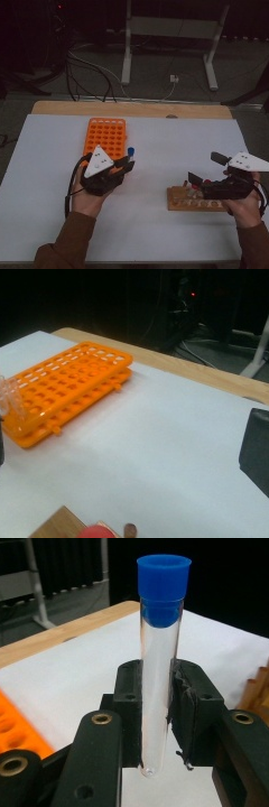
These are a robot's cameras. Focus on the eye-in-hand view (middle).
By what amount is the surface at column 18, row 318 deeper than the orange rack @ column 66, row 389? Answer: 90.7 centimetres
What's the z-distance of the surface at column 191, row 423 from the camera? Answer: 36.8 centimetres
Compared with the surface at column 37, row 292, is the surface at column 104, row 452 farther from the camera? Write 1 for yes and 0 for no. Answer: 0
